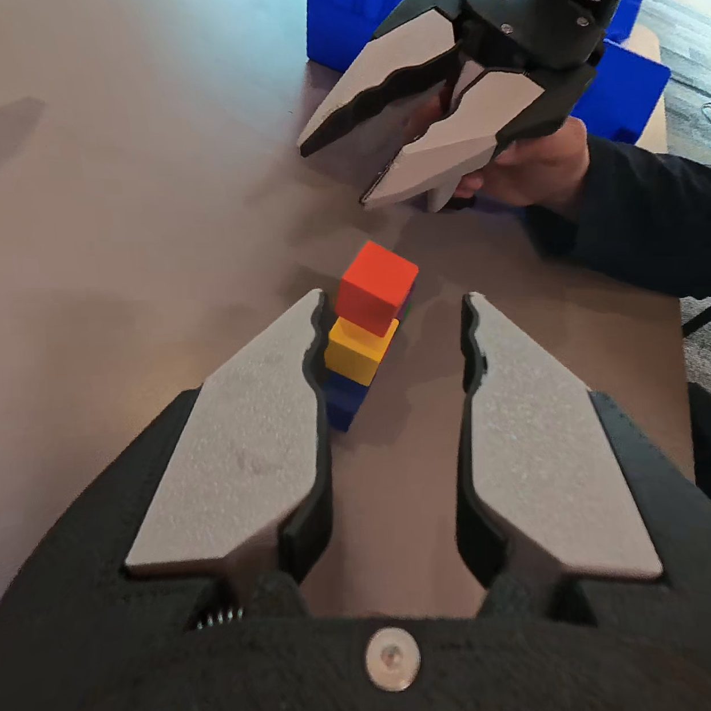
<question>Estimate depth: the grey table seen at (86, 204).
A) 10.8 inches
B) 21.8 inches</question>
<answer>A) 10.8 inches</answer>
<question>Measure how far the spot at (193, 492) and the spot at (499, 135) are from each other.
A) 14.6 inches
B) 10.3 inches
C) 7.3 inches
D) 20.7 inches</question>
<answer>C) 7.3 inches</answer>
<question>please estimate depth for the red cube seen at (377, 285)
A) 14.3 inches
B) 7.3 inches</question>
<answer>B) 7.3 inches</answer>
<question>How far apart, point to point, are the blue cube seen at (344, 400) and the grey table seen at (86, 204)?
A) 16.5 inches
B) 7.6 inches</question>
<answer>B) 7.6 inches</answer>
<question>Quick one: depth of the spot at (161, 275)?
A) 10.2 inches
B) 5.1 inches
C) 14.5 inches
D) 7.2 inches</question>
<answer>A) 10.2 inches</answer>
